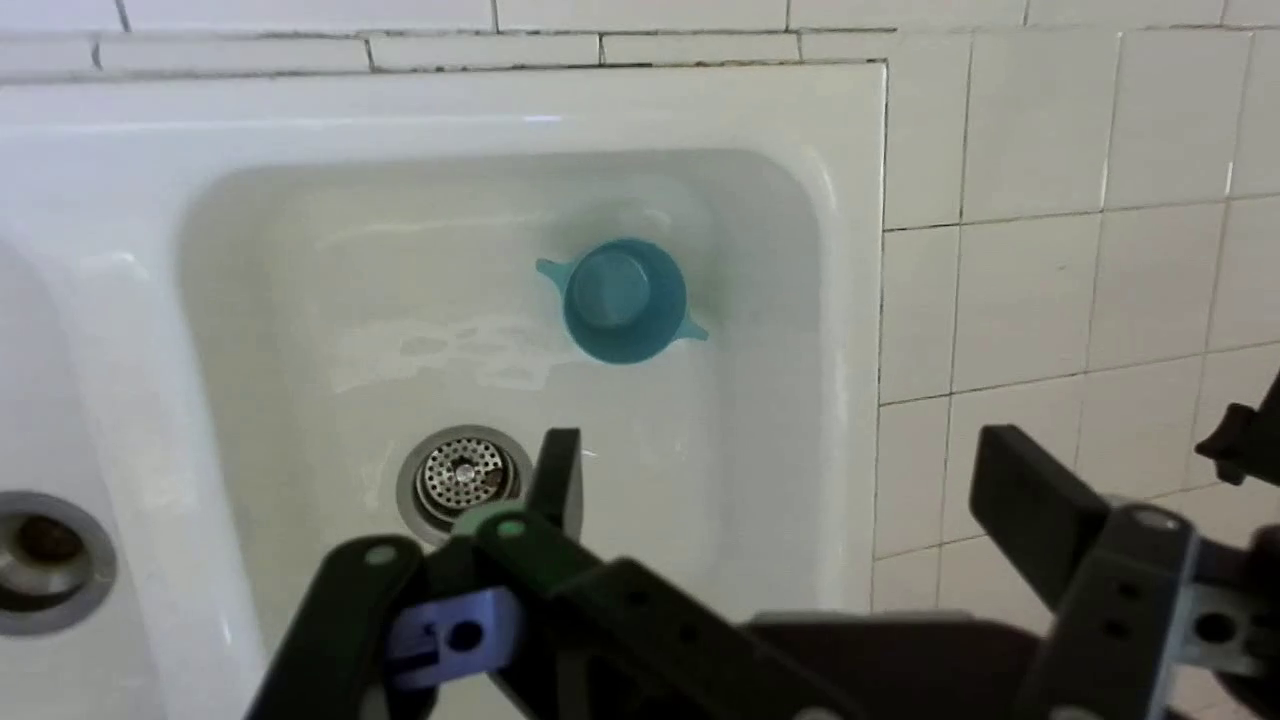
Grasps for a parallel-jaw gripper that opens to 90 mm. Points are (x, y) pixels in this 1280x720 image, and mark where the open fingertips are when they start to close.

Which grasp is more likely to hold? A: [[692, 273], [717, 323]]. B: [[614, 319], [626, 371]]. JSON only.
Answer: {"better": "B", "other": "misses"}

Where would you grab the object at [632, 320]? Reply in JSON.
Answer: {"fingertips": [[623, 307], [640, 373]]}

